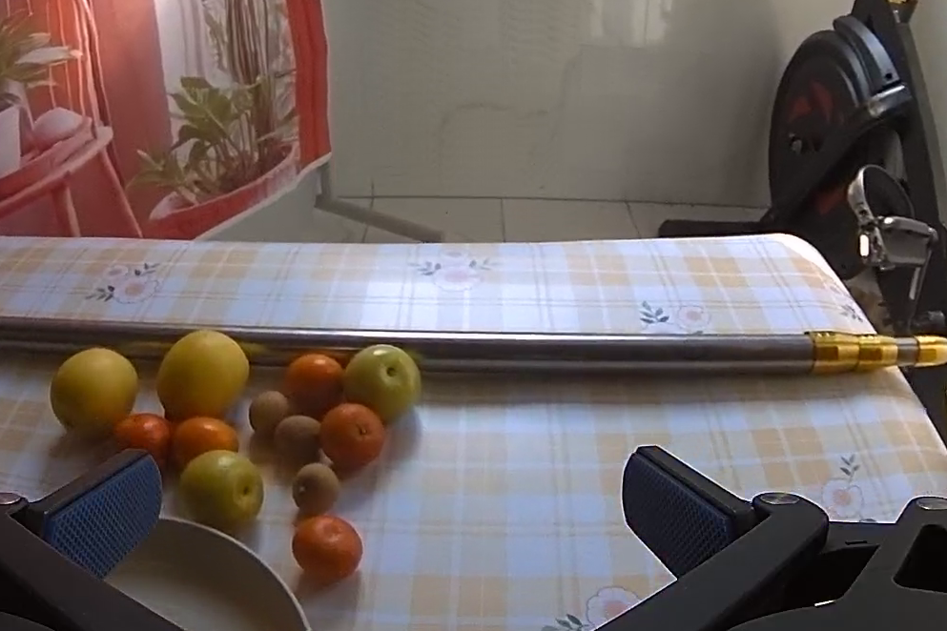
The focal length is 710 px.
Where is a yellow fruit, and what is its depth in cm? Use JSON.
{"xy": [204, 371], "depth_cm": 42.5}
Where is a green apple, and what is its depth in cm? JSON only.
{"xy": [379, 376], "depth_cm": 42.2}
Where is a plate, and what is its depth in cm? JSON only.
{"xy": [198, 578], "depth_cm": 34.2}
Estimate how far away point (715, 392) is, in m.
0.441
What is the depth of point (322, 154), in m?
1.403
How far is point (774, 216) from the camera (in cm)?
127.4
